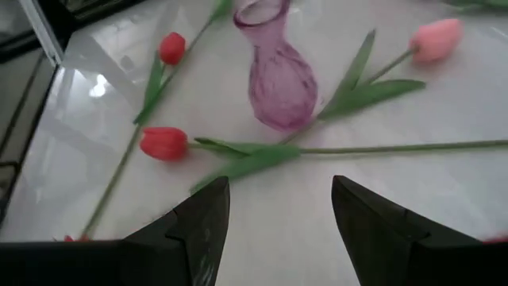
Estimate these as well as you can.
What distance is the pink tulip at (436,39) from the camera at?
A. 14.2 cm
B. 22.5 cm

B. 22.5 cm

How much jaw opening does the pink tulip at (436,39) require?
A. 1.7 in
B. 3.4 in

A. 1.7 in

